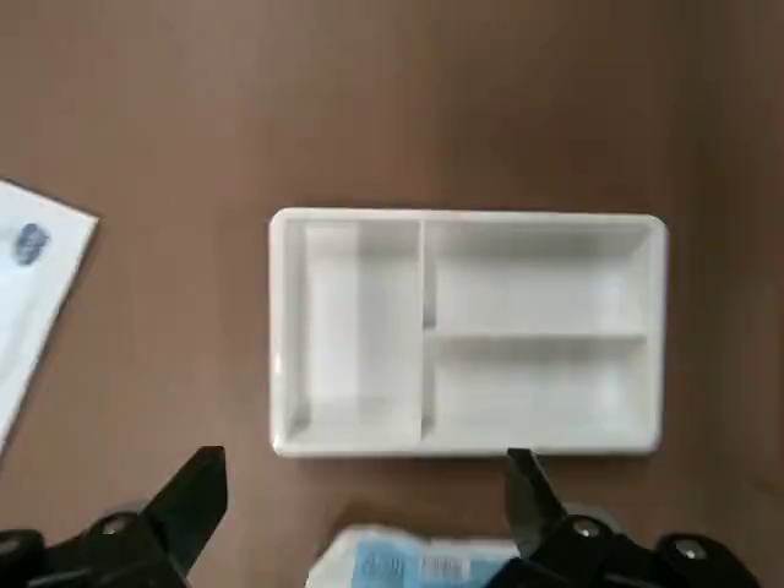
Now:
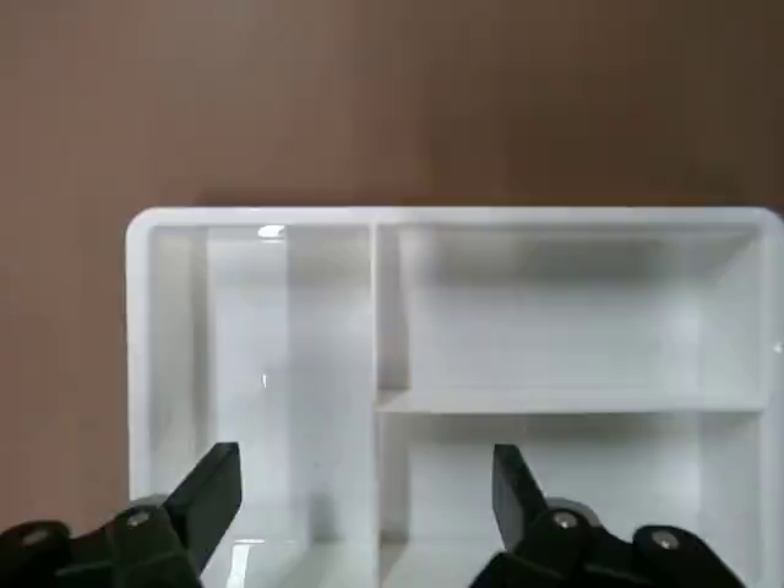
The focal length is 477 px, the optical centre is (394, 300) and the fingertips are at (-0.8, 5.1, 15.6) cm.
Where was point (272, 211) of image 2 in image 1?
[361, 211]
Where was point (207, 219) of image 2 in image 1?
[319, 216]
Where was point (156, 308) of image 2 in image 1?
[284, 271]
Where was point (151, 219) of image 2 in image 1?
[284, 215]
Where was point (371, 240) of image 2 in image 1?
[421, 230]
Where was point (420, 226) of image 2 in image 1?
[452, 222]
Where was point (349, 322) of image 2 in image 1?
[401, 282]
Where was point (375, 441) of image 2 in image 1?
[422, 356]
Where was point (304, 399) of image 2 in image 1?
[371, 331]
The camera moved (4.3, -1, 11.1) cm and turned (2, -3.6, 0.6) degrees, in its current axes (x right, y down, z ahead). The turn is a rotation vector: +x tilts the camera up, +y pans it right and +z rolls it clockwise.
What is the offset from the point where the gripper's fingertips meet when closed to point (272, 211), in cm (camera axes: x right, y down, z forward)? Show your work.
Same point in image 1: (361, 211)
Lens distortion: small
With the camera's turn undone = (361, 211) rotated by (-2, 3.6, -0.6) degrees = (390, 229)
Parallax in x = 390 - 272 = 118 px
Pixels from centre = 390 - 394 = -4 px
Depth = (focal length * move right - pixels from centre * move ahead) / parallax = (477 * 4.3 - (-4) * 11.1) / 118 = (2051.1 - (-44.4)) / 118 = 2095.5 / 118 = 17.8 cm
Right of the camera = (x - centre x) * depth / focal length = (272 - 394) * 17.8 / 477 = -4.6 cm
Down from the camera = (y - centre y) * depth / focal length = (211 - 300) * 17.8 / 477 = -3.3 cm
Offset = (right, down, depth) - fingertips = (-4.6, -3.3, 17.8) - (-0.8, 5.1, 15.6) = (-3.8, -8.4, 2.2) cm
If I closed now, would that point be between the fingertips? no
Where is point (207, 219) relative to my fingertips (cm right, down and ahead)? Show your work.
Same point in image 1: (319, 216)
Lens distortion: small
With the camera's turn undone = (319, 216) rotated by (-2, 3.6, -0.6) degrees = (349, 234)
Parallax in x = 349 - 207 = 142 px
Pixels from centre = 349 - 394 = -45 px
Depth = (focal length * move right - pixels from centre * move ahead) / parallax = (477 * 4.3 - (-45) * 11.1) / 142 = (2051.1 - (-499.5)) / 142 = 2550.6 / 142 = 18.0 cm
Right of the camera = (x - centre x) * depth / focal length = (207 - 394) * 18.0 / 477 = -7.1 cm
Down from the camera = (y - centre y) * depth / focal length = (219 - 300) * 18.0 / 477 = -3.1 cm
Offset = (right, down, depth) - fingertips = (-7.1, -3.1, 18.0) - (-0.8, 5.1, 15.6) = (-6.3, -8.2, 2.4) cm
If I closed now, would that point be between the fingertips? no
